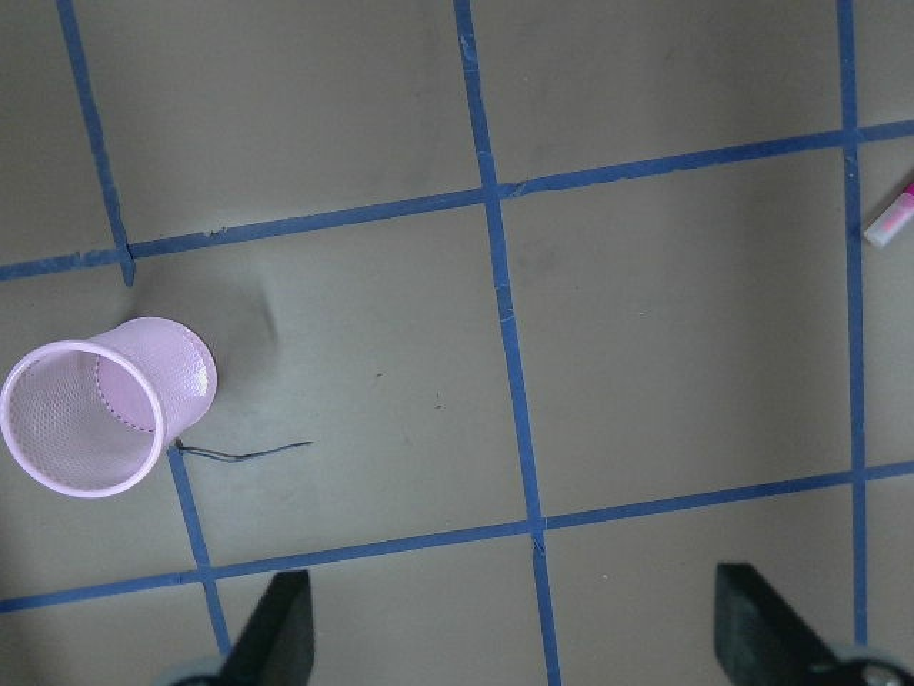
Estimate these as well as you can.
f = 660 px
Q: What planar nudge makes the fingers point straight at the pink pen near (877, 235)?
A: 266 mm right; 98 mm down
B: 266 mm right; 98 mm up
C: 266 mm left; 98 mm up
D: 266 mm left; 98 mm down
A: B: 266 mm right; 98 mm up
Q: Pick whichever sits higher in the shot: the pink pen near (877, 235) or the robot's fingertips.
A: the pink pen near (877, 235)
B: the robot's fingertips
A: A: the pink pen near (877, 235)
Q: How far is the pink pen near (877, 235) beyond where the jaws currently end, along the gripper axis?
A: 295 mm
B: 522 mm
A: A: 295 mm
